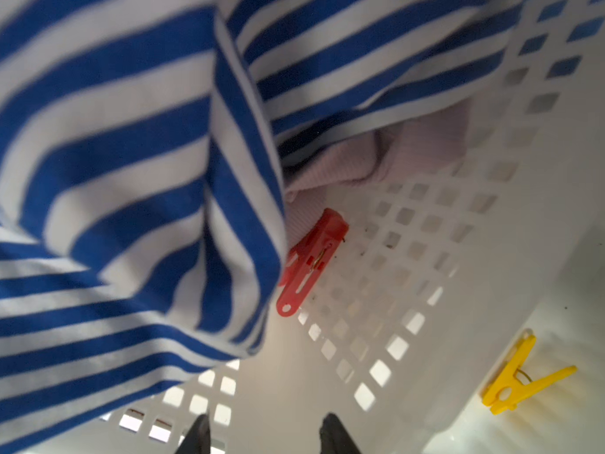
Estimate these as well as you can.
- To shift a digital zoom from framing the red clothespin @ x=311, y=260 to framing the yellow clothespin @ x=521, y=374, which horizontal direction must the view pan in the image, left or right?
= right
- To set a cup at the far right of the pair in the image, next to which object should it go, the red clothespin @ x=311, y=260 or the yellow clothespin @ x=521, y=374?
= the yellow clothespin
